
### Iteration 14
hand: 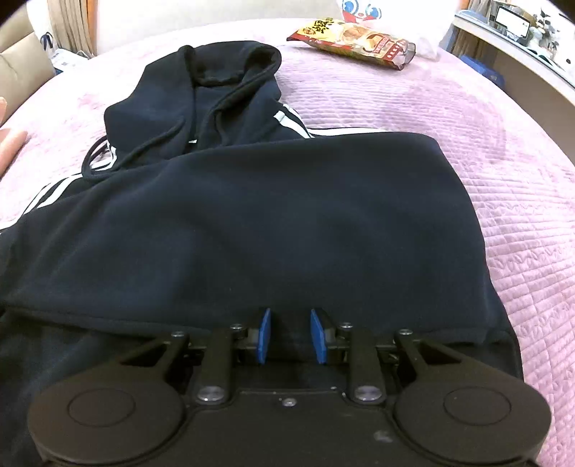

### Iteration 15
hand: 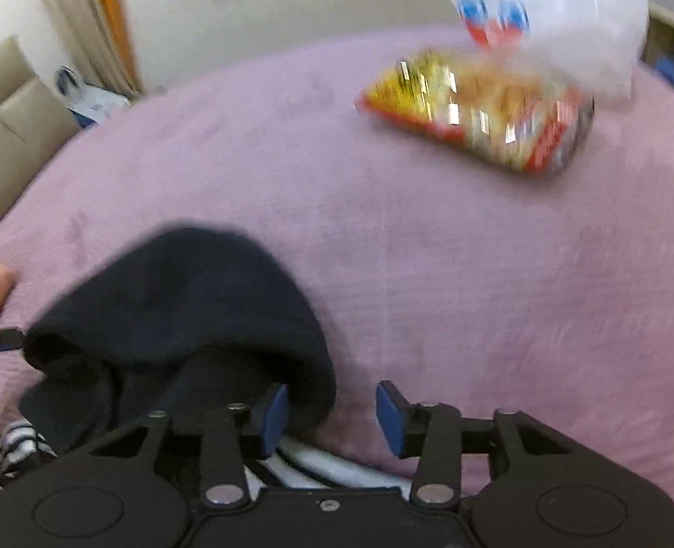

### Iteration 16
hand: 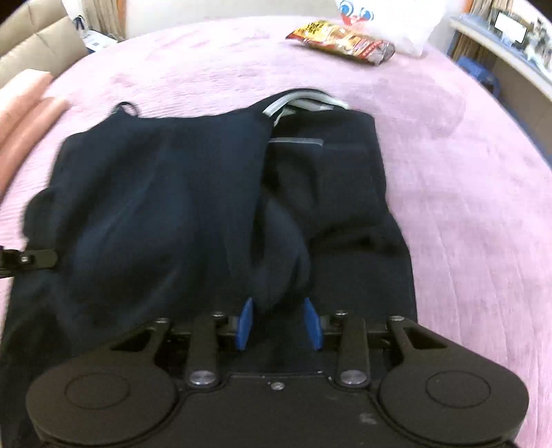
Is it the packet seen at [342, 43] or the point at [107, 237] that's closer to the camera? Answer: point at [107, 237]
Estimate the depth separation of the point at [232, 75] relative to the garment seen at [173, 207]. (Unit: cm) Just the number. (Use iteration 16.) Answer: 23.0
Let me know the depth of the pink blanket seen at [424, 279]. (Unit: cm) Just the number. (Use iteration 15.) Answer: 26.0
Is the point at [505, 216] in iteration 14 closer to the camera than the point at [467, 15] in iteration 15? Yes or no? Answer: Yes.
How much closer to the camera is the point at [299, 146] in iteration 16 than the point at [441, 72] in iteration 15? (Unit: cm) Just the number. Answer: 10.1
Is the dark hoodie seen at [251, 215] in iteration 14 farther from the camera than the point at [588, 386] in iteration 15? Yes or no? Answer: No.
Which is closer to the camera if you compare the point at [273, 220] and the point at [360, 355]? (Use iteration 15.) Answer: point at [360, 355]
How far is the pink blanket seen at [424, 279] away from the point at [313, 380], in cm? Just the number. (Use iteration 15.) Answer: 12.5
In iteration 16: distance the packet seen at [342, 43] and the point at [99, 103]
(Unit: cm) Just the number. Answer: 58.5
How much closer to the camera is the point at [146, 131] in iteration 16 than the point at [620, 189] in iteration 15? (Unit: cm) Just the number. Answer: 4.0
